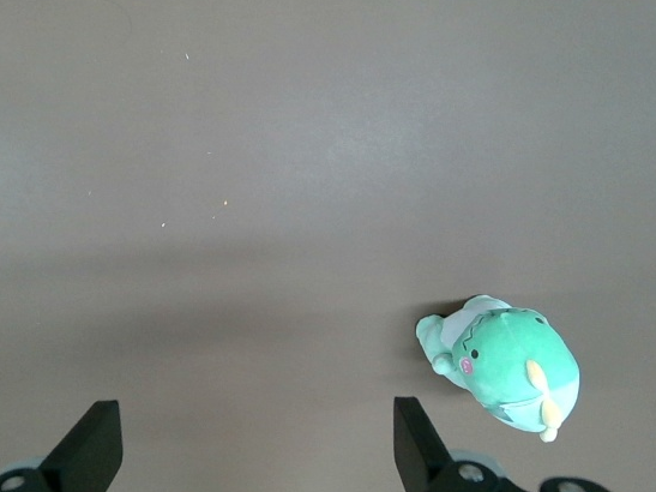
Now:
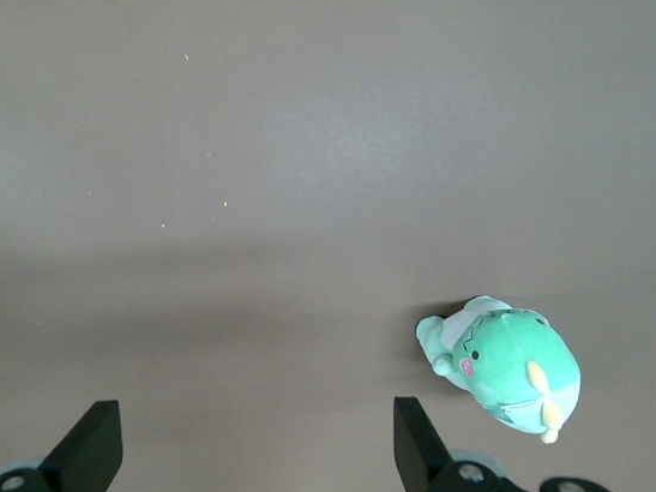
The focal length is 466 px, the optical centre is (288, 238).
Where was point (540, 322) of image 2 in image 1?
[539, 321]
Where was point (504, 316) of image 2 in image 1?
[503, 315]
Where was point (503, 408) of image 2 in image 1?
[502, 407]
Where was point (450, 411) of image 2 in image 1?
[449, 410]
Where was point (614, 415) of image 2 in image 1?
[613, 414]
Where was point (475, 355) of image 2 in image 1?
[474, 354]
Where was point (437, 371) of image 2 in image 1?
[436, 370]
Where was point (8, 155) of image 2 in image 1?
[9, 154]
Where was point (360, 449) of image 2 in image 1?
[360, 448]
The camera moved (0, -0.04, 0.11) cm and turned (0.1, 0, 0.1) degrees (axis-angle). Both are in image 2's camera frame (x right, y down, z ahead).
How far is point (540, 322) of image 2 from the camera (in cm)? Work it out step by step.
Same point in image 1: (539, 321)
Lens distortion: small
Corrected for the turn = (539, 321) rotated by (-0.1, 0, -0.1) degrees = (539, 321)
Disparity in x = 539 - 540 = -1 px, too small to triangulate
Depth by eye ≈ 43.3 cm
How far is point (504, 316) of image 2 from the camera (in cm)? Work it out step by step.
Same point in image 1: (503, 315)
Lens distortion: small
Corrected for the turn = (503, 315) rotated by (-0.1, 0, -0.1) degrees = (503, 315)
Disparity in x = 503 - 504 = -1 px, too small to triangulate
Depth by eye ≈ 43.4 cm
